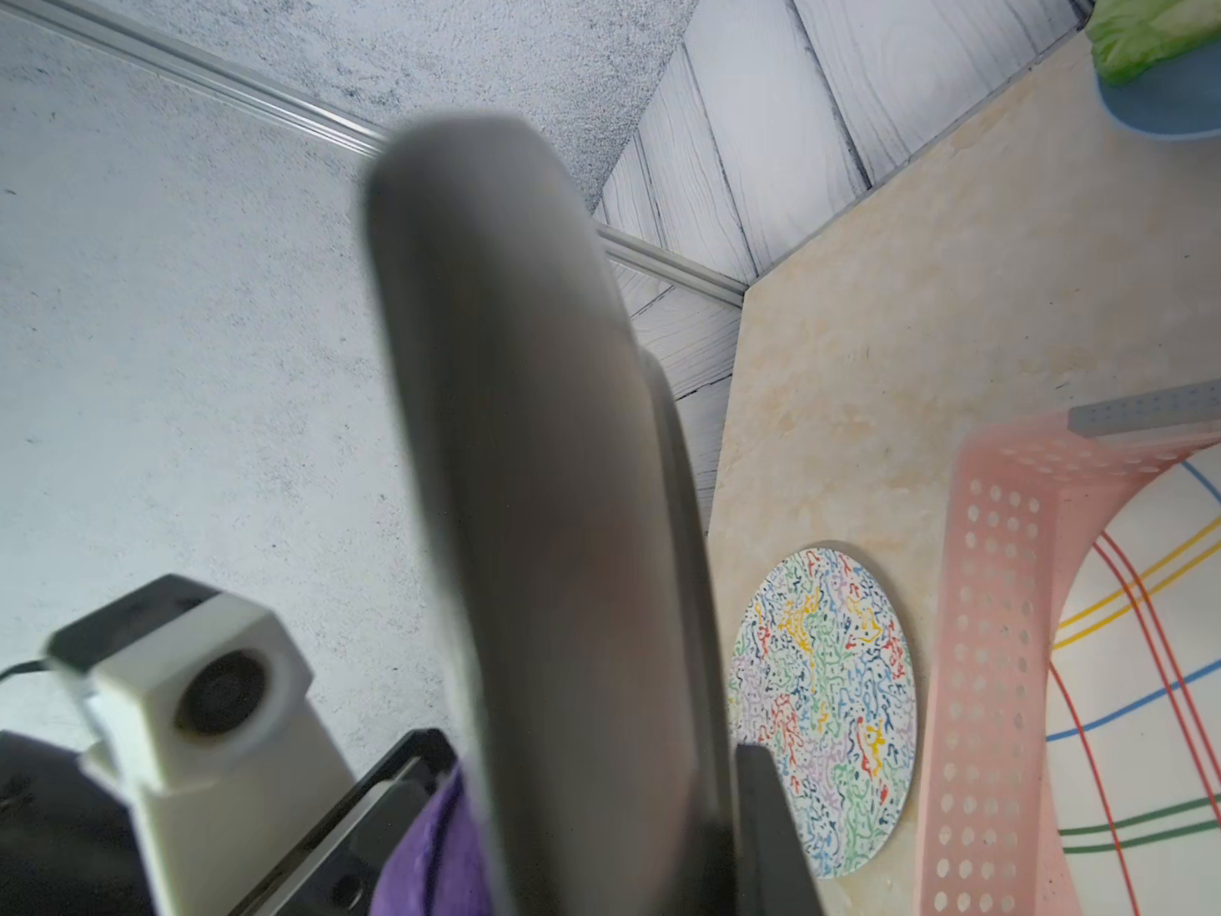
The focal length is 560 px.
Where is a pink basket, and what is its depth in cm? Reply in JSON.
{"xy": [1044, 483], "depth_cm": 34.1}
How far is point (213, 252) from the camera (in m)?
0.603
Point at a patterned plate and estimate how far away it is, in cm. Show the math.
Pixel: (822, 674)
Edges: (761, 587), (899, 815)
Size in pixels = √((899 − 761)² + (815 − 587)²) = 267 px
Actual size ≈ 23.3 cm
Distance = focal length × actual size / size in pixels = 560 × 23.3 / 267 = 48.9 cm
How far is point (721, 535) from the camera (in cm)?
72.4
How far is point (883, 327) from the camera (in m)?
0.529
